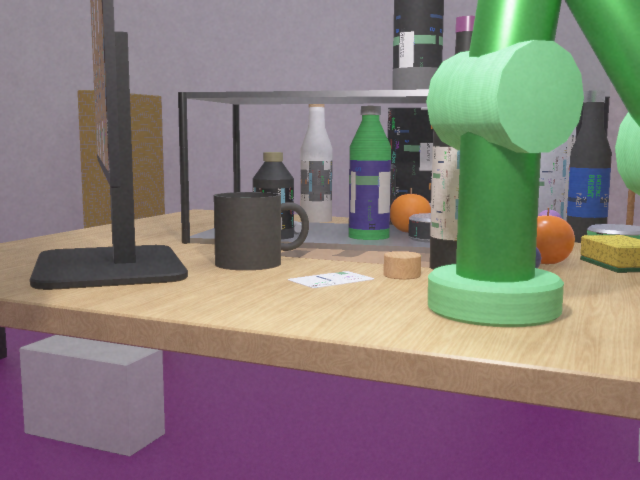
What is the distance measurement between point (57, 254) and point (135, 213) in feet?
7.704

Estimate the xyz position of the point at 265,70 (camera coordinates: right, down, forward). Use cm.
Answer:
(-29.4, -91.3, 377.1)

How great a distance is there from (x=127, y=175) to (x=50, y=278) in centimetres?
15.3

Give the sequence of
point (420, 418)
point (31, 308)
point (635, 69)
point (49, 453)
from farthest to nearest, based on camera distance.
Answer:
point (420, 418)
point (49, 453)
point (31, 308)
point (635, 69)

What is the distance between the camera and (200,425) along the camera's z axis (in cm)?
252.5

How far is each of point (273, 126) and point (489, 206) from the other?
3.280m

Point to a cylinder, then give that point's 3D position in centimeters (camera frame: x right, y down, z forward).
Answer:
(402, 265), at (9.4, 2.9, 80.0)

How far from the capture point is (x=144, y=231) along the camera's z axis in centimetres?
118.7

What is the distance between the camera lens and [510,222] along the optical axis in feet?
2.015

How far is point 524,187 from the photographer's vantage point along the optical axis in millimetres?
613

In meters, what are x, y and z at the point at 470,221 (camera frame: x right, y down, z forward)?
(0.135, -0.017, 0.629)

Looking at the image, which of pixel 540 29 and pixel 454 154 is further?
pixel 454 154

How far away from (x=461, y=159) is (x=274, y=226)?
0.297 m

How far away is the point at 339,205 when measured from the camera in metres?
3.895

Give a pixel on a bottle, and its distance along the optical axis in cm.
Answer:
[369,179], 103.0 cm

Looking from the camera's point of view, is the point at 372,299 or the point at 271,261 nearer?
the point at 372,299

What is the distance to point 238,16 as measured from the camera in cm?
372.5

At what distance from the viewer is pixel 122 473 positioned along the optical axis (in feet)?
7.109

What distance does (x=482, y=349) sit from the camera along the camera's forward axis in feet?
1.781
